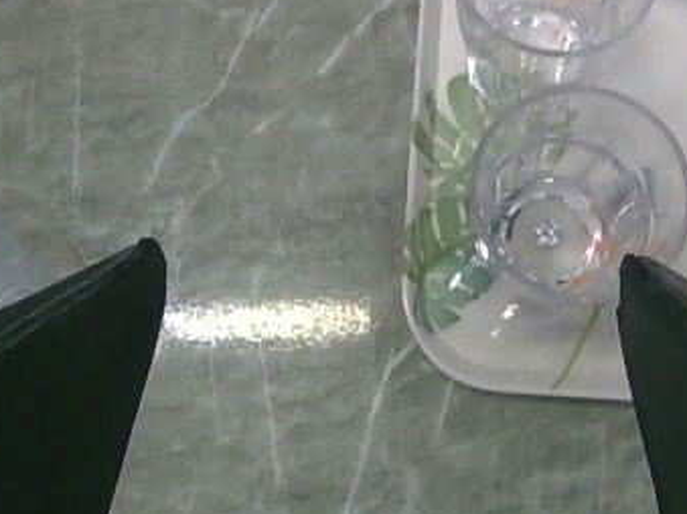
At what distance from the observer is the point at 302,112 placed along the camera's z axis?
1.303ft

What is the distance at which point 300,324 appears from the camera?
37.5 centimetres

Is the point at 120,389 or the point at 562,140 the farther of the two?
the point at 562,140

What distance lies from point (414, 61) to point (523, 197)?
0.299 feet

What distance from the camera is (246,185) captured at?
39.0cm

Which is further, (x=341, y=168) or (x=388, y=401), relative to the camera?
(x=341, y=168)

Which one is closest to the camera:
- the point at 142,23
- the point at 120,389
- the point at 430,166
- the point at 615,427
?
the point at 120,389

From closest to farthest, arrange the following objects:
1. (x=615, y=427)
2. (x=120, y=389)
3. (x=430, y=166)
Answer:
(x=120, y=389), (x=615, y=427), (x=430, y=166)

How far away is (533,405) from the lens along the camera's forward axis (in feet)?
1.187

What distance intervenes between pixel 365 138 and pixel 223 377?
131mm

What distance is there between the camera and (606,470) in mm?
354

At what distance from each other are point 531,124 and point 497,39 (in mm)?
50

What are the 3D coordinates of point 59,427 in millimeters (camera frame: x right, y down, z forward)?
(-39, 23, 115)

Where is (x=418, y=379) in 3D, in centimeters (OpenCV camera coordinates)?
(3.5, 5.5, 36.8)

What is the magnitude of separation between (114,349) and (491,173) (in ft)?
0.897

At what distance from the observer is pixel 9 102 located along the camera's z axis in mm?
406

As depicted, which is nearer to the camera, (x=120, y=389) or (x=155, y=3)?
(x=120, y=389)

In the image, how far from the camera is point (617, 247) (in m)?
0.367

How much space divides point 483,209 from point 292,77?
0.118m

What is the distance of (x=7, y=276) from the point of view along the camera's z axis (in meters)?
0.387

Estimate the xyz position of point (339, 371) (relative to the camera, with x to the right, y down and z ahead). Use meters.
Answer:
(-0.001, 0.051, 0.370)

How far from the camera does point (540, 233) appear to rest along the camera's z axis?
37.2 cm

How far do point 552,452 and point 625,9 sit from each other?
0.742 feet
